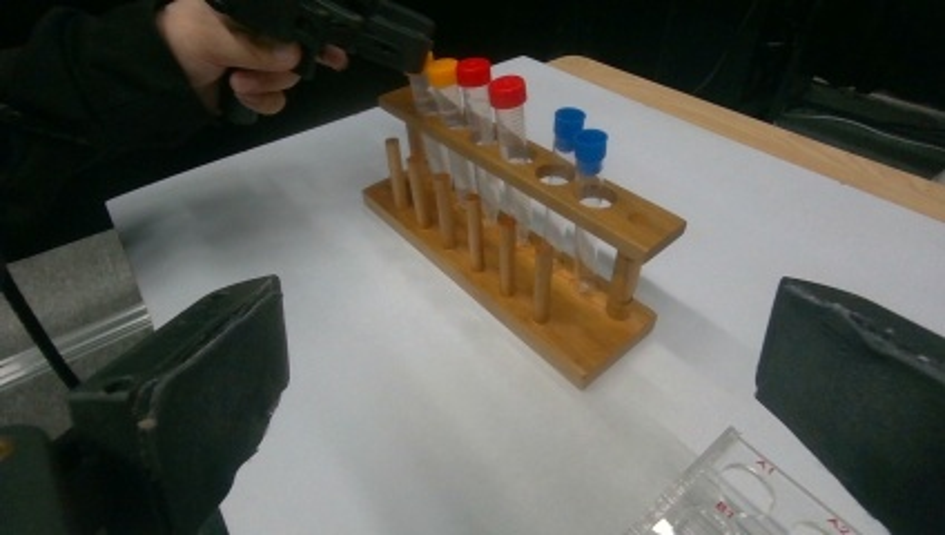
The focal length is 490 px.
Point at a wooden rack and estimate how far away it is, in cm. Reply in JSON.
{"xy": [582, 328], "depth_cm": 28.7}
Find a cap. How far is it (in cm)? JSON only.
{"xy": [507, 88], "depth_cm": 26.1}
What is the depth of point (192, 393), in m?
0.060
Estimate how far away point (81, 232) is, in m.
1.195
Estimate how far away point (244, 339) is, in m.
0.071
